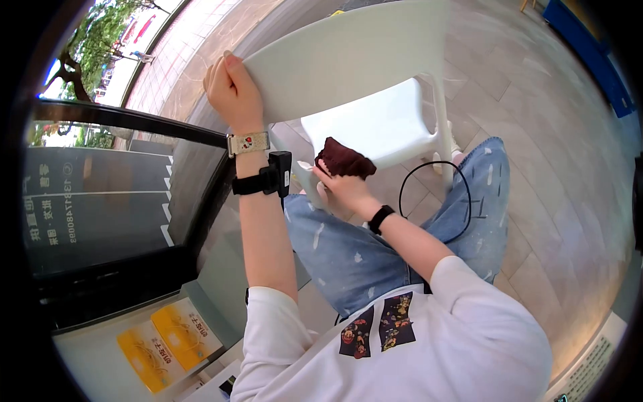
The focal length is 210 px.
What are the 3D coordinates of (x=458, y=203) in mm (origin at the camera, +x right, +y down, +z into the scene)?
(291, -6, 431)

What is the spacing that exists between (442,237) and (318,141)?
388mm

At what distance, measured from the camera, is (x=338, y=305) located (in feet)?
1.595

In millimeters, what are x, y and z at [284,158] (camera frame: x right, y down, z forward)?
(-78, -69, 294)

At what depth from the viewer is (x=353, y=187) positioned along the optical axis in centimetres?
42.9

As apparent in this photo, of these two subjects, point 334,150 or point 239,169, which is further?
point 334,150

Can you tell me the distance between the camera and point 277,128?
1095 millimetres

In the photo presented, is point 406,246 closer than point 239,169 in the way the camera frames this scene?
No

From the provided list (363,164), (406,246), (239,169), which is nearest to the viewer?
(239,169)

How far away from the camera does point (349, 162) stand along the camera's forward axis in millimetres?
422

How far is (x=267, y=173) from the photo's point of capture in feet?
0.811

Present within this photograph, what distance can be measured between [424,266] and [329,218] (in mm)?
288

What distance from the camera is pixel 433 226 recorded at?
1.501 feet

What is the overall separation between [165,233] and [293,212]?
2.077 meters

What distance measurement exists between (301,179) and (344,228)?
6.70 inches

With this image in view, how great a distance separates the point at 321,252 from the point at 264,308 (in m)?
0.267

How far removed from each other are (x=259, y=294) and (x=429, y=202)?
34.71 inches

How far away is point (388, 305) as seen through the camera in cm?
29.4

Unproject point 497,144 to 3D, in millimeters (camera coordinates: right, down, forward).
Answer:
(455, -174, 429)

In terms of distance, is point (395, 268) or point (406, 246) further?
point (395, 268)

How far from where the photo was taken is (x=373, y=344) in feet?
0.795

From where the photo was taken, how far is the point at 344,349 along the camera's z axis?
22.1cm

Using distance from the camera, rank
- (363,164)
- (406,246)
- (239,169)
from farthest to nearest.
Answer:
(363,164)
(406,246)
(239,169)
